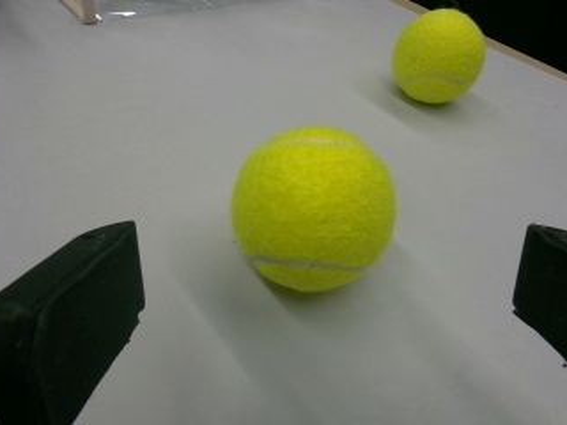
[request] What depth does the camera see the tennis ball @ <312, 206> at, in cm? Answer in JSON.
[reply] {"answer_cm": 12.5}
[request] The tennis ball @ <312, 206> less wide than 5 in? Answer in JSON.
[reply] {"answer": true}
